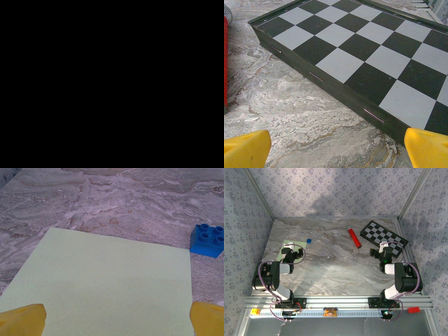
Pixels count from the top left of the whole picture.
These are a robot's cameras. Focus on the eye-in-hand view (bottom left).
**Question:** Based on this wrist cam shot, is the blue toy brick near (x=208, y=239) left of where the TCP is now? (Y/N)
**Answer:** N

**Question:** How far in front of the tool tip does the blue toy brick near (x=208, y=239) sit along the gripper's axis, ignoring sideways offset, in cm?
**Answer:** 9cm

